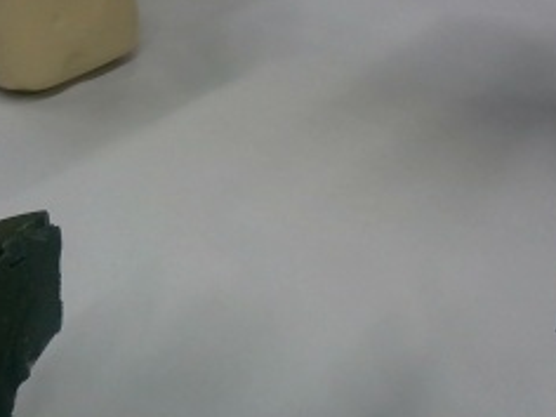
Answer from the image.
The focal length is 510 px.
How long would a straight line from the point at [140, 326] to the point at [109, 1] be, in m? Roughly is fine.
0.16 metres
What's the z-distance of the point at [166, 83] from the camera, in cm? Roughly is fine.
26 centimetres
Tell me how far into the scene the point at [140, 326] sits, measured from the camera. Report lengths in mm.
168 millimetres
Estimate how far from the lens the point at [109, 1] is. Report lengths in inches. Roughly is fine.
9 inches
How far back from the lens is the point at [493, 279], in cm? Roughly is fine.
20 centimetres
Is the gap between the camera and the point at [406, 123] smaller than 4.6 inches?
No
